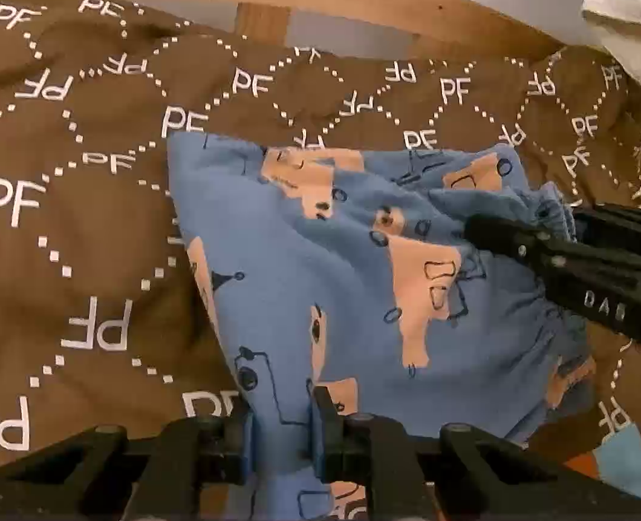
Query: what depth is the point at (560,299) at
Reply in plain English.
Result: In this image, the depth of the point at (560,299) is roughly 0.180 meters.
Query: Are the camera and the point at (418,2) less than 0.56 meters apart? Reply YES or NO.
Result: YES
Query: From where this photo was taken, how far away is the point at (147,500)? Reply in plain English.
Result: As far as I can tell, the point at (147,500) is 0.062 meters from the camera.
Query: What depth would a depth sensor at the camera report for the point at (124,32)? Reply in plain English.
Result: Looking through the camera, the point at (124,32) is about 0.274 meters away.
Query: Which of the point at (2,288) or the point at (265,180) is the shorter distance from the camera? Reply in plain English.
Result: In this photo, of the point at (2,288) and the point at (265,180), the one closer to the camera is the point at (2,288).
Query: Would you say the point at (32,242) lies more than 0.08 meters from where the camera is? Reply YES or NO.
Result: YES
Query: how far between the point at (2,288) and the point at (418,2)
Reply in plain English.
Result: Taking depth into account, the point at (2,288) and the point at (418,2) are 0.433 meters apart.
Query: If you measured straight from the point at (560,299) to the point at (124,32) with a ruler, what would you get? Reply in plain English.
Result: The real-world distance between the point at (560,299) and the point at (124,32) is approximately 0.321 meters.
